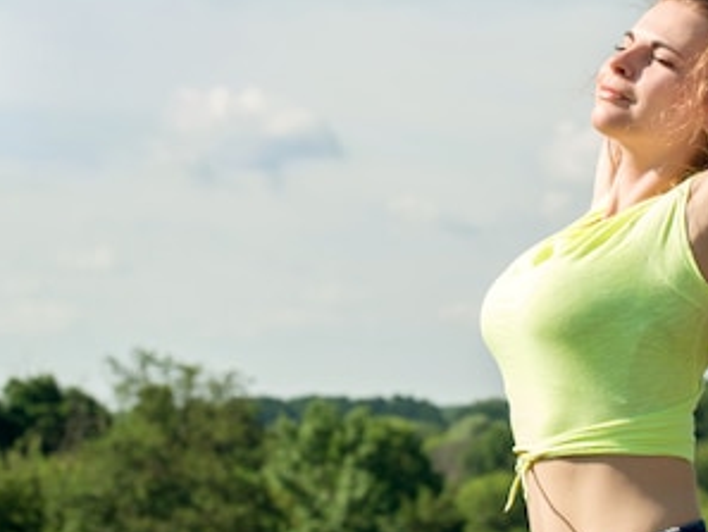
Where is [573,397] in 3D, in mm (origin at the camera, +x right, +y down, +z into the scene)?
(264, 158, 2613)

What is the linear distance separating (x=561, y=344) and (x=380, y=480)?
138ft

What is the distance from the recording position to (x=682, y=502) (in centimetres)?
260

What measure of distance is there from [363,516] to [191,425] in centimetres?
650

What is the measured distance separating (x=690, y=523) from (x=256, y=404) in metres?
35.5

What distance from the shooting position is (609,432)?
2.59 metres

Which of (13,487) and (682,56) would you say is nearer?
(682,56)

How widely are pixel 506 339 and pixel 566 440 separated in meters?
0.15

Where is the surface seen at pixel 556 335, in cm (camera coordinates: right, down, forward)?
(24, 8, 261)

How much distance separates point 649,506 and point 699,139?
1.62 ft

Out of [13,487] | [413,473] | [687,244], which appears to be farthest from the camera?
[413,473]

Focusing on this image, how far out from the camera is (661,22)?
2781mm

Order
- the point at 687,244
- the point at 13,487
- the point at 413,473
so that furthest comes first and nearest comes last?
1. the point at 413,473
2. the point at 13,487
3. the point at 687,244

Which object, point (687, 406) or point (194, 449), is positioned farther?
point (194, 449)

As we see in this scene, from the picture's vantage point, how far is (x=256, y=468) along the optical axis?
38.9 meters

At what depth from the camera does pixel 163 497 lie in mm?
35891

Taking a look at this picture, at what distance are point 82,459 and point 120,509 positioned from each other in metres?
2.44

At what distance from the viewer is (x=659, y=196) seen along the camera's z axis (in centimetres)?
268

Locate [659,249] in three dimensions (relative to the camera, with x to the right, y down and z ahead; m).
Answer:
(0.37, -0.02, 2.59)

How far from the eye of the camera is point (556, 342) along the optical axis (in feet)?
8.58

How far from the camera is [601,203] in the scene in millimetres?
2974

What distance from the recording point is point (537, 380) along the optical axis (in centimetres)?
265

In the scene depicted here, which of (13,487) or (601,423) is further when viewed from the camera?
(13,487)
